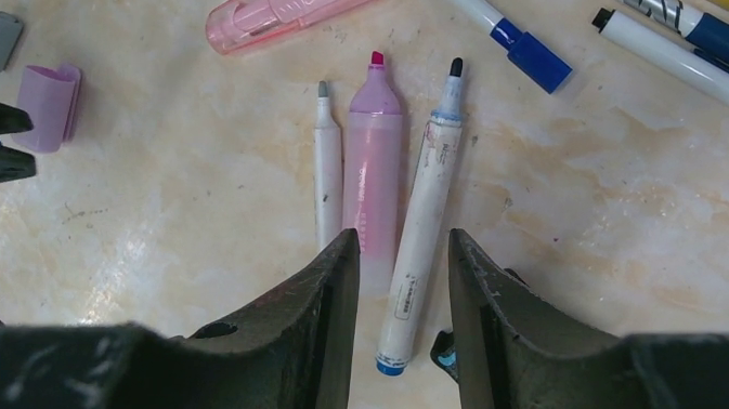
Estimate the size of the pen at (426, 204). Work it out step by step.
Actual span ≈ 14.0 cm
Endpoints: (389, 375), (459, 58)
Apparent span = √((459 - 389)² + (375 - 58)²) = 325 px
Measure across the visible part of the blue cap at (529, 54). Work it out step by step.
Actual span ≈ 3.3 cm
Endpoints: (495, 26), (562, 82)
Apparent span = √((562 - 495)² + (82 - 26)²) = 87 px
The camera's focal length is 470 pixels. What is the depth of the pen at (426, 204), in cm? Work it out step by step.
Depth = focal length × actual span / apparent span = 470 × 14.0 / 325 = 20.2 cm
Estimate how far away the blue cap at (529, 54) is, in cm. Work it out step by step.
Depth = focal length × actual span / apparent span = 470 × 3.3 / 87 = 17.8 cm
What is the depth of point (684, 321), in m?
0.19
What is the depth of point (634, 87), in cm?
18.0
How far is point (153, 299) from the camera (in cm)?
24.6
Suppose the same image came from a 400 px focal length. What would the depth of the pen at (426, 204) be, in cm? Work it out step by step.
Depth = focal length × actual span / apparent span = 400 × 14.0 / 325 = 17.2 cm
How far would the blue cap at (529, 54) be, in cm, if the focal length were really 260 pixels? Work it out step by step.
Depth = focal length × actual span / apparent span = 260 × 3.3 / 87 = 9.9 cm
